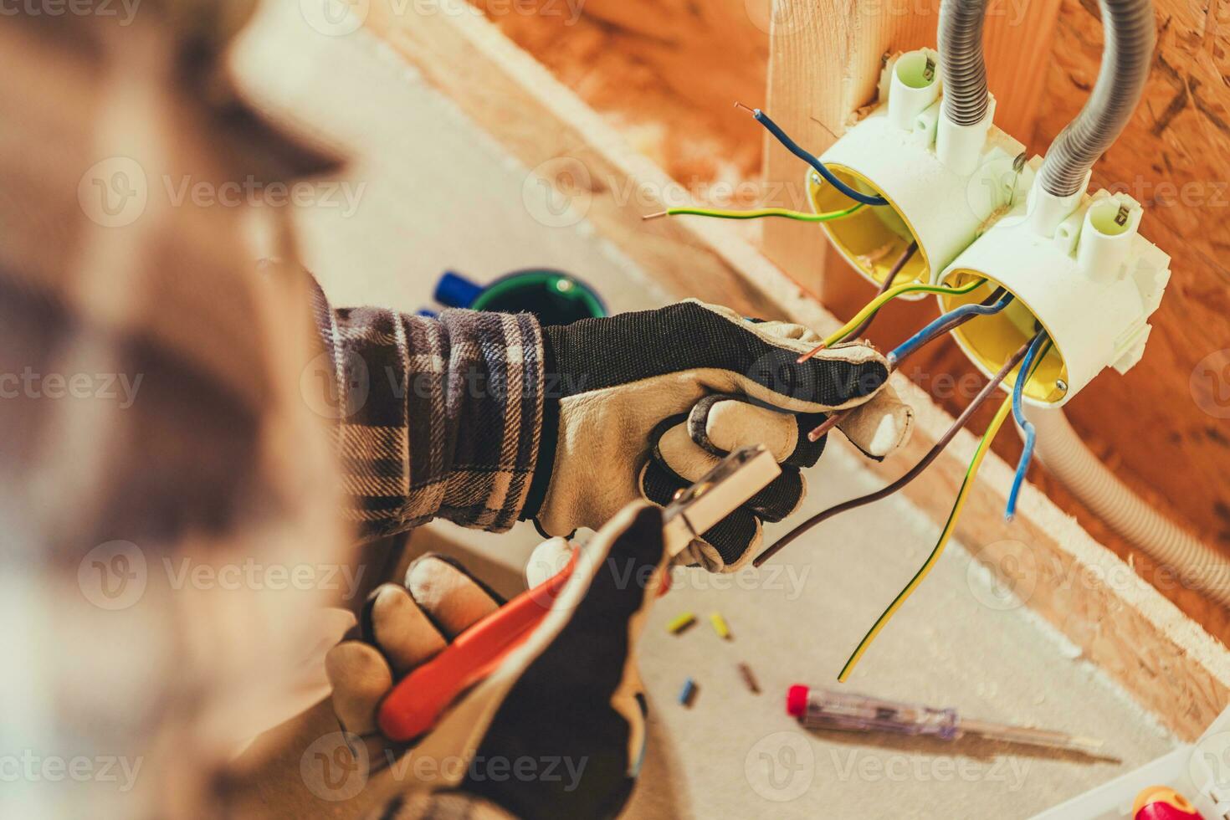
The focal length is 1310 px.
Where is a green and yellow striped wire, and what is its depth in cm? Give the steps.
Location: (944, 534)
Edges: (843, 681), (1039, 356)
Span in pixels = √((1039 - 843)² + (681 - 356)²) = 380 px
Real span ≈ 15.8 cm
Distance from the camera = focal length × real span / span in pixels = 1310 × 15.8 / 380 = 54.5 cm
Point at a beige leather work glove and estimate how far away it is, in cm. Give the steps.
Location: (695, 416)
Edges: (544, 434), (894, 393)
Span in pixels = √((894 - 544)² + (434 - 393)²) = 352 px
Real span ≈ 15.4 cm
Distance from the camera = focal length × real span / span in pixels = 1310 × 15.4 / 352 = 57.3 cm
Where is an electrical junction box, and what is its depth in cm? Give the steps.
Location: (991, 233)
Edges: (851, 128), (1141, 351)
Span in pixels = √((1141 - 851)² + (351 - 128)²) = 366 px
Real span ≈ 15.4 cm
Distance from the camera = focal length × real span / span in pixels = 1310 × 15.4 / 366 = 55.1 cm
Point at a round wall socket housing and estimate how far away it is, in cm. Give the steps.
Location: (915, 180)
Edges: (878, 283), (937, 57)
Span in pixels = √((937 - 878)² + (283 - 57)²) = 234 px
Real span ≈ 10.0 cm
Distance from the camera = focal length × real span / span in pixels = 1310 × 10.0 / 234 = 56.0 cm
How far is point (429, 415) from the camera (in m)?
0.544
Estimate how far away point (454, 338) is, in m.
0.563
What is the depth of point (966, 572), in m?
0.681
